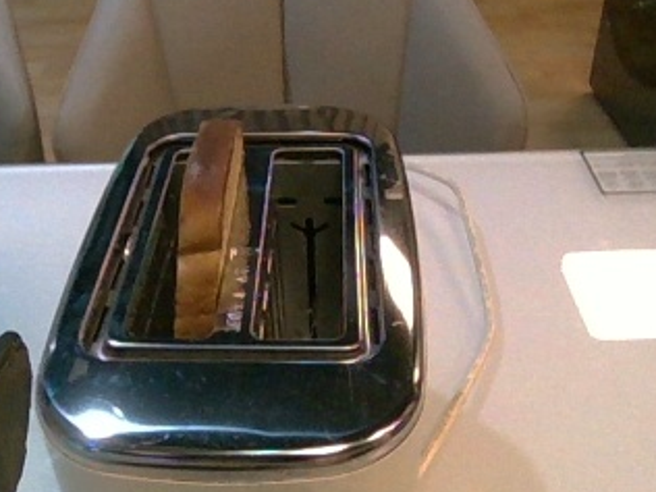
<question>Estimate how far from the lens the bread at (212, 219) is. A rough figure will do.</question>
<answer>About 34cm.</answer>
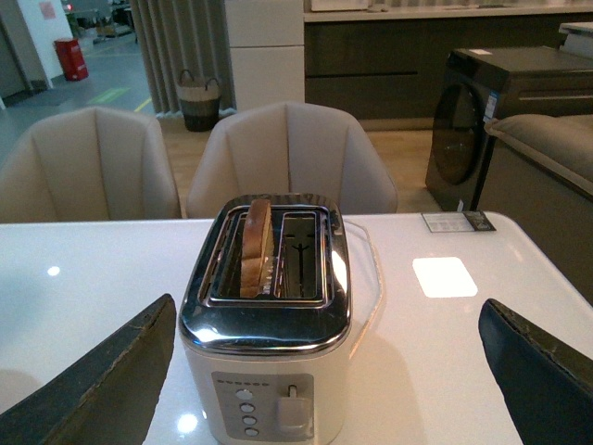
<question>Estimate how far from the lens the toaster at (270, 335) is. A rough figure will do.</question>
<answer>About 29cm.</answer>
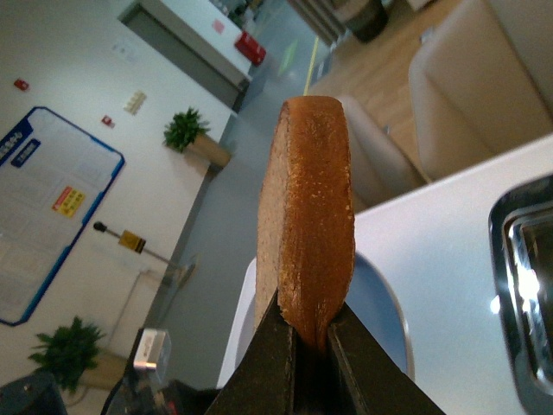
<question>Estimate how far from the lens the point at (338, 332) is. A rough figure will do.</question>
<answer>About 8cm.</answer>
